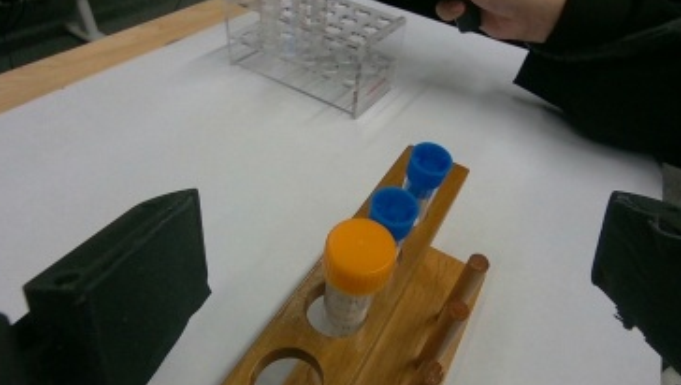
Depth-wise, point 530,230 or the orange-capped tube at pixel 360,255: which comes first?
The orange-capped tube at pixel 360,255
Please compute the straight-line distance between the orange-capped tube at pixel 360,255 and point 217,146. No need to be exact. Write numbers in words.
Twenty-five centimetres
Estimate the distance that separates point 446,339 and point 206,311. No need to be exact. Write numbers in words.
Fourteen centimetres
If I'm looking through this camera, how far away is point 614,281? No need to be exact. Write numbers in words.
Eight centimetres
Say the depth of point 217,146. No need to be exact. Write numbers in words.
Thirty-four centimetres
